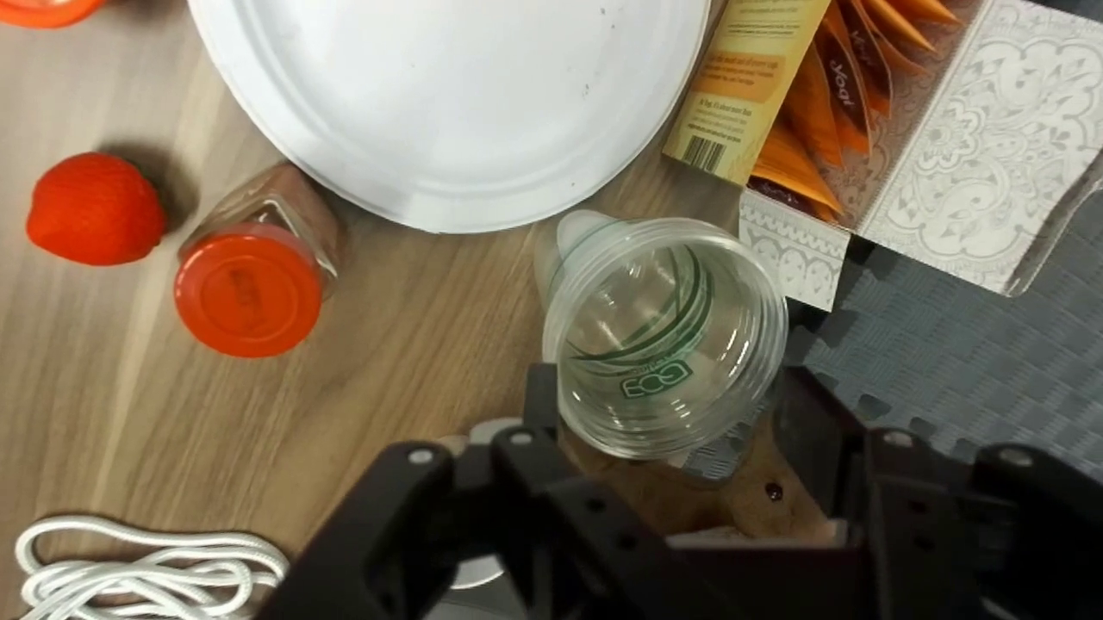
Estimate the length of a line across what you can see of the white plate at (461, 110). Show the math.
Actual span: about 18.7 cm
Edges: (250, 116), (667, 116)
Apparent span = 667 - 250 = 417 px
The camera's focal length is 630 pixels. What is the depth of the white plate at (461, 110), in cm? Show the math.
Distance from the camera = focal length * actual span / apparent span = 630 * 18.7 / 417 = 28.3 cm
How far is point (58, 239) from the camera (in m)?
0.241
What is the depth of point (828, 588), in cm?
8.7
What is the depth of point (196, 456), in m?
0.339
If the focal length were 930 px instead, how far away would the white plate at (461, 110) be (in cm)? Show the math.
Distance from the camera = focal length * actual span / apparent span = 930 * 18.7 / 417 = 41.7 cm
